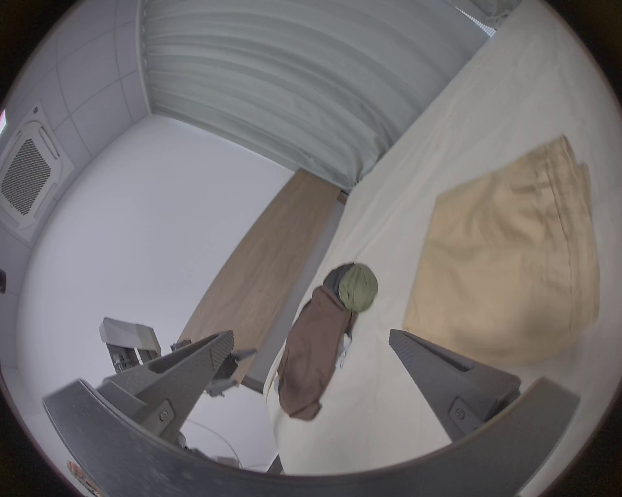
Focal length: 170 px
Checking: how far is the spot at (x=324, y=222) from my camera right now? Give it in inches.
Roughly 45.9 in from the viewpoint.
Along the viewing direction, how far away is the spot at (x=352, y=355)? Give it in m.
Looks like 0.313 m.
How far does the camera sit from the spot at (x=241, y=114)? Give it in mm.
I'd say 1038 mm.
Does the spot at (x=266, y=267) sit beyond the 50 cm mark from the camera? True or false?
true
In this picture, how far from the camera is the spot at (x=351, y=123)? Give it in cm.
87.5 cm, roughly.
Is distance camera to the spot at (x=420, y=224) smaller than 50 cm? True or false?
true
